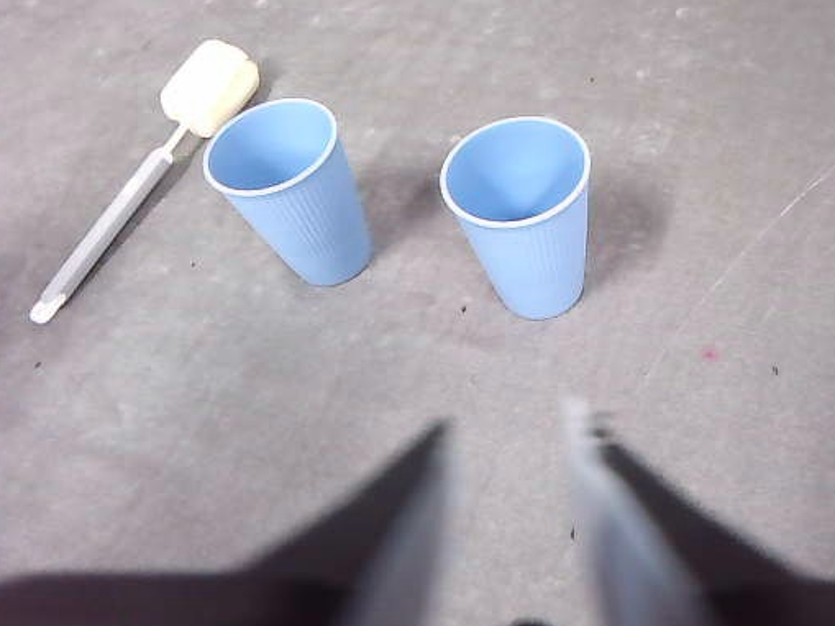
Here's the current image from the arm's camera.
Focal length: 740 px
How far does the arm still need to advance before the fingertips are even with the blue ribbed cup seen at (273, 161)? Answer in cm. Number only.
36.7
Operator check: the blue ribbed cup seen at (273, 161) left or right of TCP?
left
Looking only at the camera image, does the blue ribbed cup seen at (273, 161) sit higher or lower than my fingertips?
higher
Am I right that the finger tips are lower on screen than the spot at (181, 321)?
yes
